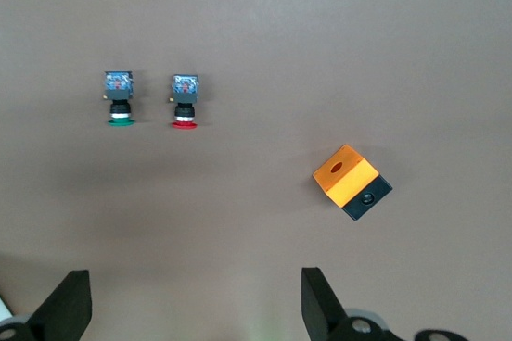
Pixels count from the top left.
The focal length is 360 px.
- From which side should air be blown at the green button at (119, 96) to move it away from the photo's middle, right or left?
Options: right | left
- right
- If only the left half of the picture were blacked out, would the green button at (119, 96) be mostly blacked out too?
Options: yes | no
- yes
